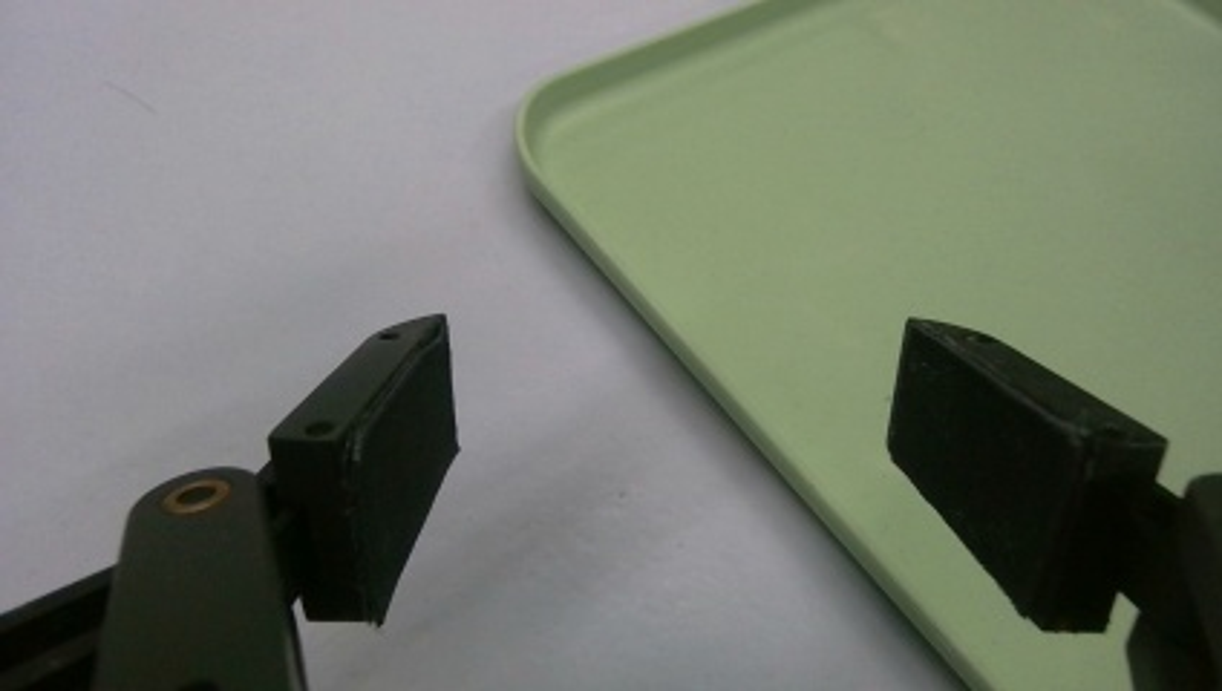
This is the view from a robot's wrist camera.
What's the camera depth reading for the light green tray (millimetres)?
209 millimeters.

